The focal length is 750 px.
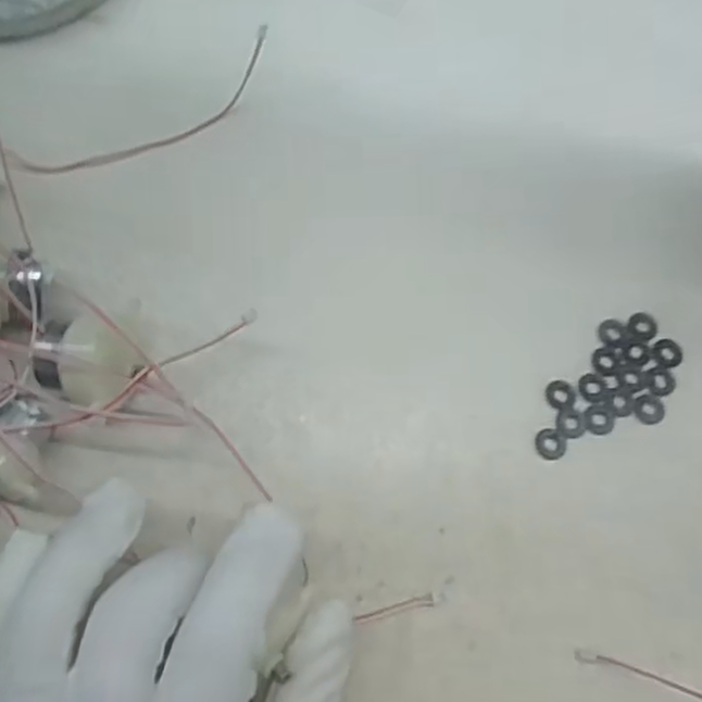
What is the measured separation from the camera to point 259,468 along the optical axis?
0.837 feet

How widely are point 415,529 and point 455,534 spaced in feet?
0.044

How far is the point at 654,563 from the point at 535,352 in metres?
0.079

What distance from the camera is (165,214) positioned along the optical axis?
0.912 ft

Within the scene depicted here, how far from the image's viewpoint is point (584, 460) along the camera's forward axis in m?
0.268

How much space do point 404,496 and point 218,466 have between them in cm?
6.4

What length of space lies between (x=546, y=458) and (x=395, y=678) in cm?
8.8

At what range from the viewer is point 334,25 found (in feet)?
1.007

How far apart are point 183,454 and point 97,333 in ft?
0.172

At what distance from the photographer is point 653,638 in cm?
25.3

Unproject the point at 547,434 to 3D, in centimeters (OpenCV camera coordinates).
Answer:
(6.8, 2.9, 26.9)

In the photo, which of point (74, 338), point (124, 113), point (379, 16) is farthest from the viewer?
point (379, 16)

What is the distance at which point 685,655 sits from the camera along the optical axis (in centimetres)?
25.2

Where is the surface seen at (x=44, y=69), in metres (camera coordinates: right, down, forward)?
(-0.121, -0.111, 0.282)

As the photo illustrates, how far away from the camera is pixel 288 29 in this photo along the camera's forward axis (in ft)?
0.990

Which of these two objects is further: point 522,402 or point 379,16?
point 379,16

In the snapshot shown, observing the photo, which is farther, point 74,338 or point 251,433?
point 251,433

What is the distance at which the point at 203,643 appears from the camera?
0.202m

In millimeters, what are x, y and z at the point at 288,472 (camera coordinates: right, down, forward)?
(-22, 41, 256)

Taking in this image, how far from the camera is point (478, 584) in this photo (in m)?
0.254

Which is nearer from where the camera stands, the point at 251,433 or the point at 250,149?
the point at 251,433

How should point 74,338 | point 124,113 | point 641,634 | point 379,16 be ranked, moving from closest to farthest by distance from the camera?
point 74,338, point 641,634, point 124,113, point 379,16

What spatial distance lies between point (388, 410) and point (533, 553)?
67 mm
